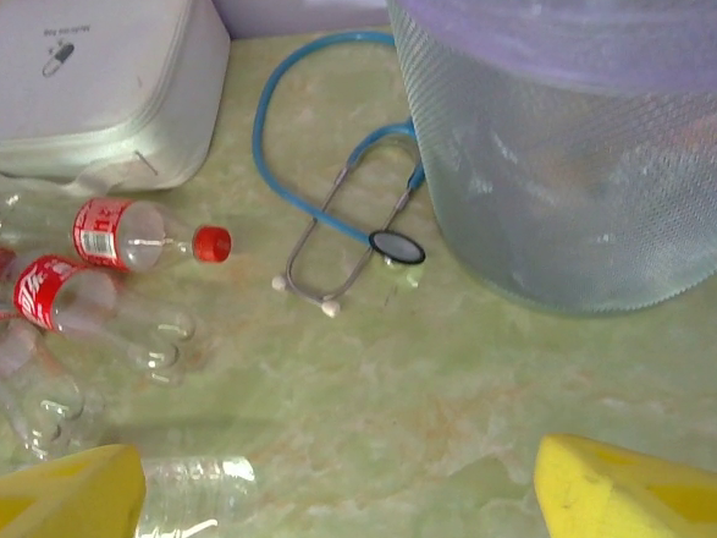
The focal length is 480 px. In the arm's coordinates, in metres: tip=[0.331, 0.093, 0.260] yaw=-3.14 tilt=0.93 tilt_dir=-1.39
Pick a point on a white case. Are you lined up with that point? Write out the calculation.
White case: pixel (82, 92)
Where the gripper would land, going straight down: (429, 499)
Gap right in the image ≈ -0.257 m
Gap up in the image ≈ 0.325 m
Image right, in the arm's axes = (cos(yaw), sin(yaw)) = (cos(-3.14), sin(-3.14)) = (-1.000, -0.002)
Image up, in the arm's axes = (-sin(yaw), cos(yaw)) = (0.002, -1.000)
Move = gap right × image right + gap up × image up = -0.257 × (-1.000, -0.002) + 0.325 × (0.002, -1.000) = (0.258, -0.324) m
Goal = tip + move = (0.331, 0.093) + (0.258, -0.324) = (0.589, -0.231) m
Distance to move = √(0.258² + (-0.324)²) = 0.414 m
Lined up (within 0.02 m)? 0.414 ≥ 0.02, so no
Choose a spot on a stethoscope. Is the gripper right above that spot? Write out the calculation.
Stethoscope: pixel (397, 247)
Where the gripper would land, going straight down: (429, 499)
Gap right in the image ≈ -0.004 m
Gap up in the image ≈ 0.173 m
Image right, in the arm's axes = (cos(yaw), sin(yaw)) = (cos(-3.14), sin(-3.14)) = (-1.000, -0.002)
Image up, in the arm's axes = (-sin(yaw), cos(yaw)) = (0.002, -1.000)
Move = gap right × image right + gap up × image up = -0.004 × (-1.000, -0.002) + 0.173 × (0.002, -1.000) = (0.004, -0.173) m
Goal = tip + move = (0.331, 0.093) + (0.004, -0.173) = (0.335, -0.080) m
Distance to move = √(0.004² + (-0.173)²) = 0.173 m
Lined up (within 0.02 m)? 0.173 ≥ 0.02, so no
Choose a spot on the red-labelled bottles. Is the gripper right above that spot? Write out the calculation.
Red-labelled bottles: pixel (119, 235)
Where the gripper would land, going straight down: (429, 499)
Gap right in the image ≈ -0.221 m
Gap up in the image ≈ 0.195 m
Image right, in the arm's axes = (cos(yaw), sin(yaw)) = (cos(-3.14), sin(-3.14)) = (-1.000, -0.002)
Image up, in the arm's axes = (-sin(yaw), cos(yaw)) = (0.002, -1.000)
Move = gap right × image right + gap up × image up = -0.221 × (-1.000, -0.002) + 0.195 × (0.002, -1.000) = (0.221, -0.195) m
Goal = tip + move = (0.331, 0.093) + (0.221, -0.195) = (0.552, -0.102) m
Distance to move = √(0.221² + (-0.195)²) = 0.295 m
Lined up (within 0.02 m)? 0.295 ≥ 0.02, so no
